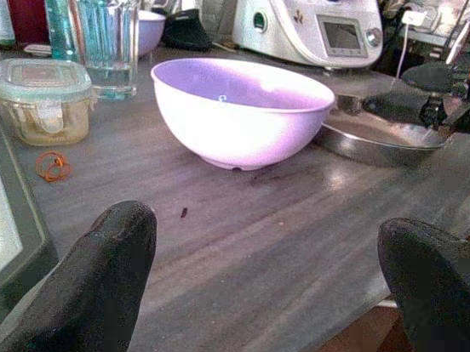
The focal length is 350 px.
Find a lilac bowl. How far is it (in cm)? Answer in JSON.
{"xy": [244, 115], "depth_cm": 21.9}
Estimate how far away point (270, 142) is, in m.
0.24
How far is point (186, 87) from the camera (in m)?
0.31
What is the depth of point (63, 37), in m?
0.38
